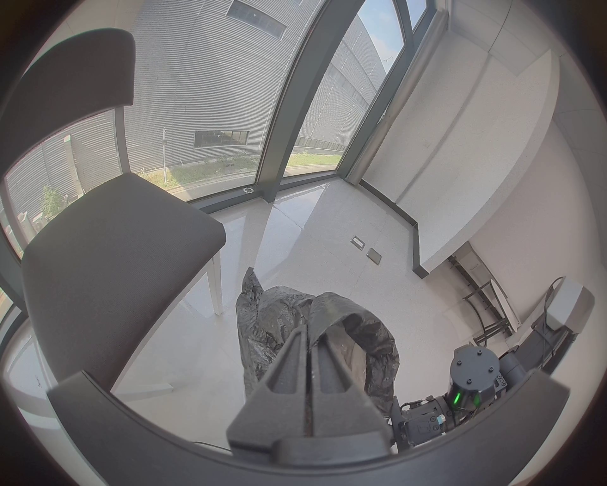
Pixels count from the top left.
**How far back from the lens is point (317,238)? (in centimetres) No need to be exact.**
about 109 centimetres

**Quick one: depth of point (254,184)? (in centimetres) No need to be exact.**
about 111 centimetres

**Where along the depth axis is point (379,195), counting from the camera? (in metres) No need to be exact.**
about 2.29 metres

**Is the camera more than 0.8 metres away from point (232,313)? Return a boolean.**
false

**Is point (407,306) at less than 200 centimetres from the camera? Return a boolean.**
true

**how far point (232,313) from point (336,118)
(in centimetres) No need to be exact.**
about 170 centimetres

